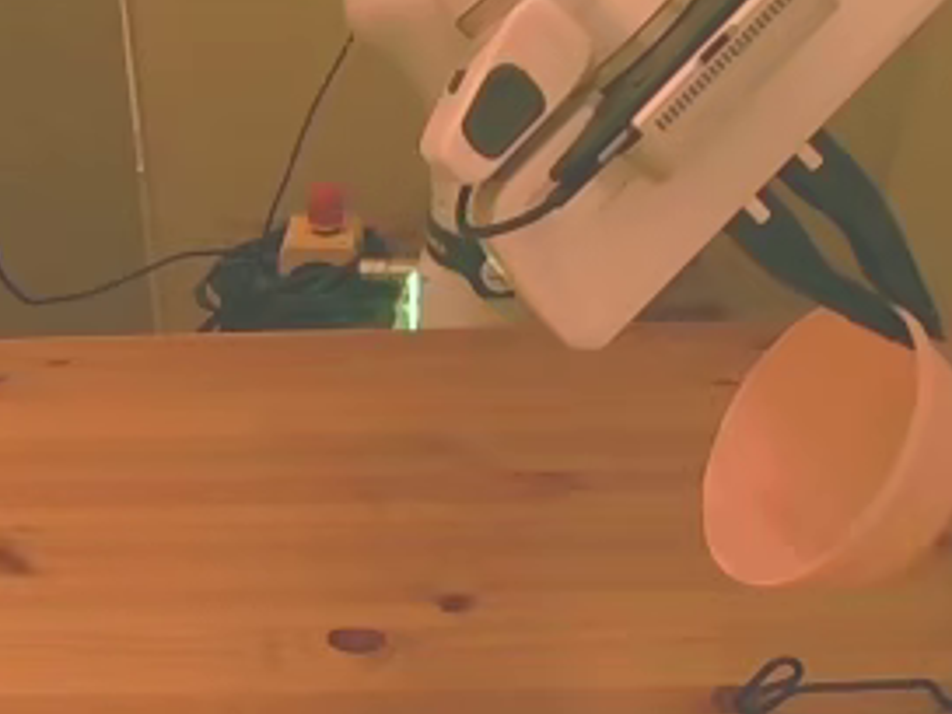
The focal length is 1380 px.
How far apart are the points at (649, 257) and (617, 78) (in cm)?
6.7
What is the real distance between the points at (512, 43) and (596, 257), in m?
0.087
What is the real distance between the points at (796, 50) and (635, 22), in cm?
7.2
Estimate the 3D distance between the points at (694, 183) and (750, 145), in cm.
2.4
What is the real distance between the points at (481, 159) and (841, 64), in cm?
13.8
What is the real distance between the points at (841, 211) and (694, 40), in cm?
8.9
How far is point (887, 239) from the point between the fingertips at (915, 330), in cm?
4.4
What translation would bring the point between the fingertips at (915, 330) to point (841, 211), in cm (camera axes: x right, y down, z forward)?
-3.9, -4.3, -2.4
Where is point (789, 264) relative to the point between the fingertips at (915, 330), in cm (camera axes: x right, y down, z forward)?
-5.7, -2.4, -1.9
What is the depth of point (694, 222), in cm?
51.6
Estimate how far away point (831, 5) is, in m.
0.500
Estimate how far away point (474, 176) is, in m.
0.496
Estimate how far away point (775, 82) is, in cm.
50.5
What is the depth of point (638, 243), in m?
0.518
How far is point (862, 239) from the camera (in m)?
0.528
